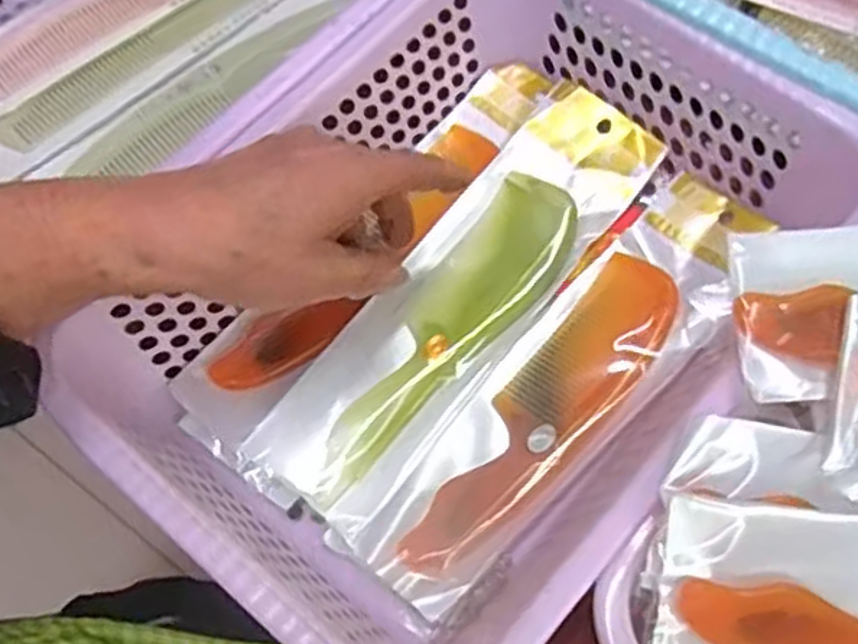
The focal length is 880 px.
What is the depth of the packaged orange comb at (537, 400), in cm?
43.5
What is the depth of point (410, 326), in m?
0.439
